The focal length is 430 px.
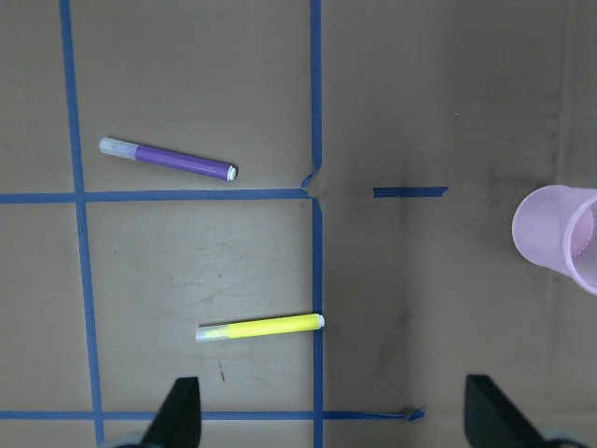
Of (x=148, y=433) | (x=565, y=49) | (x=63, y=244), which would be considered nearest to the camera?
(x=148, y=433)

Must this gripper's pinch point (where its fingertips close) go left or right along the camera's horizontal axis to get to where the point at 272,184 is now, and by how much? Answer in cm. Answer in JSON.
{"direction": "left", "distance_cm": 4.1}

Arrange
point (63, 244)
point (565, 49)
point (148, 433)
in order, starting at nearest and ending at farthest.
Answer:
point (148, 433)
point (565, 49)
point (63, 244)

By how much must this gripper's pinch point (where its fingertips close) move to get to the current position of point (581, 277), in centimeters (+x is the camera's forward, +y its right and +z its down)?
(18.2, 21.0, -1.5)

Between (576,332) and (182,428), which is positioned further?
(576,332)

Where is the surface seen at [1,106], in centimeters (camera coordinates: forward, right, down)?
(42.7, -30.0, -11.6)

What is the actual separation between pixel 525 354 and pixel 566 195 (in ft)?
0.591

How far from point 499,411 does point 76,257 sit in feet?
1.432

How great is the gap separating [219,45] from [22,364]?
1.298 ft

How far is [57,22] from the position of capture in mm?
416

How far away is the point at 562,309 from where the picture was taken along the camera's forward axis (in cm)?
44.3

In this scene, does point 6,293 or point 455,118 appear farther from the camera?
point 6,293

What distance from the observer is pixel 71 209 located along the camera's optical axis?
0.440m

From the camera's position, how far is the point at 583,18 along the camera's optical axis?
405 millimetres

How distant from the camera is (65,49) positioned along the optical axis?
16.49 inches

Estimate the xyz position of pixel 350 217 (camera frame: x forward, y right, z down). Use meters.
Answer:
(0.435, 0.048, -0.006)

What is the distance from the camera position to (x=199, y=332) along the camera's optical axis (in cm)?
45.1

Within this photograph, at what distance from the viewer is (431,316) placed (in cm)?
44.7

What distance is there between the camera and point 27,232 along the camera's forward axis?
44.4cm

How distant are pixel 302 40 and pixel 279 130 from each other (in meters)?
0.087

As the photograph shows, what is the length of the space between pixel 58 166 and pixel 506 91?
0.450m

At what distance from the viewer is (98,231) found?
443 millimetres

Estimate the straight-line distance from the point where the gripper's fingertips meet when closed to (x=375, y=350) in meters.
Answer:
0.309

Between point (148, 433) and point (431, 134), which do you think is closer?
point (148, 433)

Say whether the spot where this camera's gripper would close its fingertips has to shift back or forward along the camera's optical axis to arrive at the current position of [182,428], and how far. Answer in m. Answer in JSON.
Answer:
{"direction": "back", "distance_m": 0.037}

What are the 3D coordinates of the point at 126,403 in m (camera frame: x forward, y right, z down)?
(0.467, -0.191, 0.195)

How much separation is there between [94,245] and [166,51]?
208 mm
